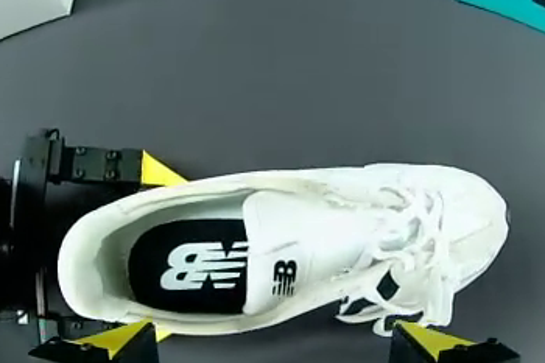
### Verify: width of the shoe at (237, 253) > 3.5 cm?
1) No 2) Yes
2

